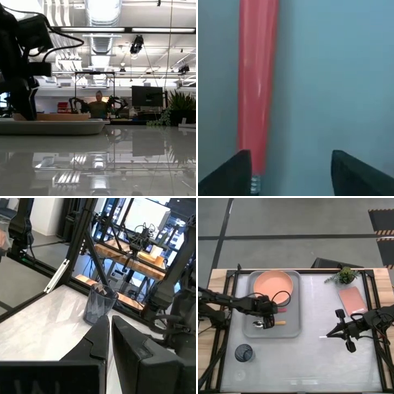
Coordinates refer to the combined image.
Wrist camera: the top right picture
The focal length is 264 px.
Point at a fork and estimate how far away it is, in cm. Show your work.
Location: (258, 72)
Edge pixels: (238, 115), (269, 116)
Size in pixels = √((269 − 238)² + (116 − 115)²) = 31 px
Physical size ≈ 1.5 cm
Depth = focal length × physical size / size in pixels = 264 × 1.5 / 31 = 12.8 cm
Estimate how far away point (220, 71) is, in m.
0.146
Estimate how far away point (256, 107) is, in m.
0.131
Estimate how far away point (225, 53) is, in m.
0.145
